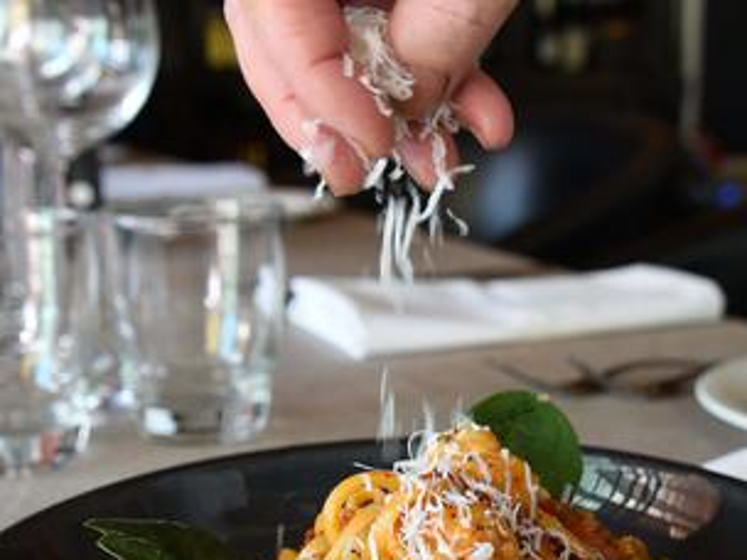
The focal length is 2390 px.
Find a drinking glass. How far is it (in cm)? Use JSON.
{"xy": [6, 337], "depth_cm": 90.4}
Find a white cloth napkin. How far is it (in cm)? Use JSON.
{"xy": [495, 310], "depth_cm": 107.6}
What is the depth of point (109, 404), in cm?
95.6
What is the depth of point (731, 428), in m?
0.92
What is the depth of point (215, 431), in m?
0.91
